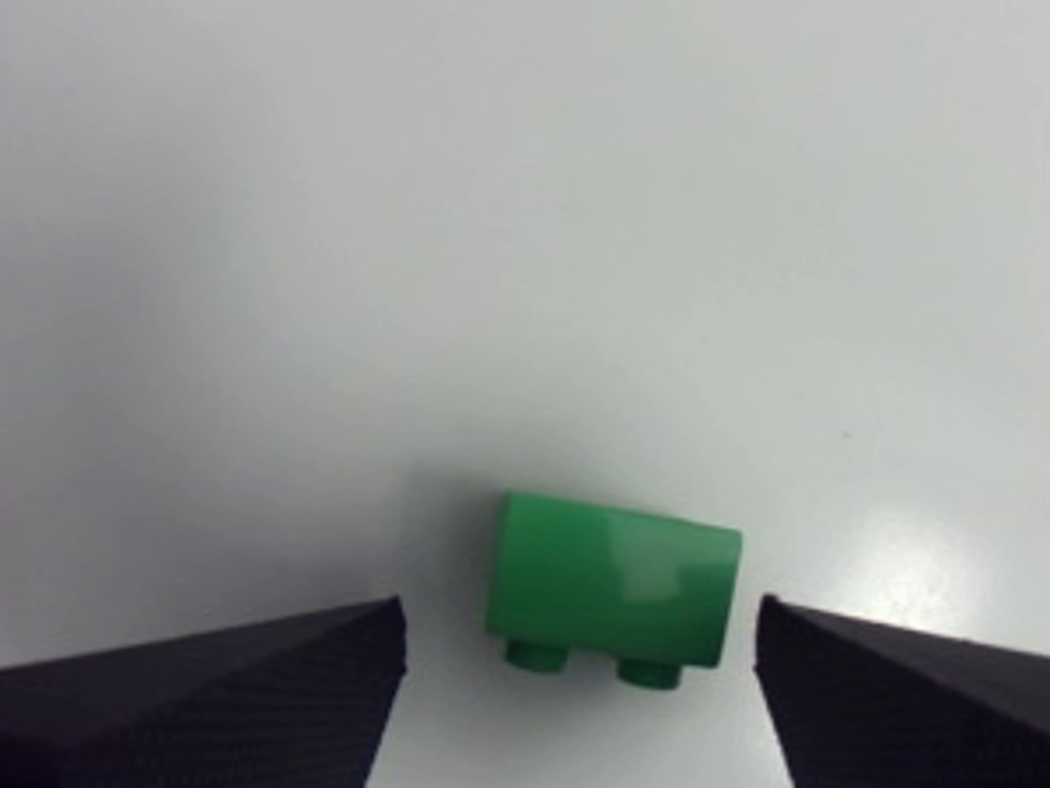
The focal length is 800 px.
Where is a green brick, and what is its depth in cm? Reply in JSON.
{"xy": [614, 583], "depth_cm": 10.1}
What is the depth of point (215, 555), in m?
0.126
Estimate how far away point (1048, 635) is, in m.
0.138
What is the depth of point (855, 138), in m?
0.144
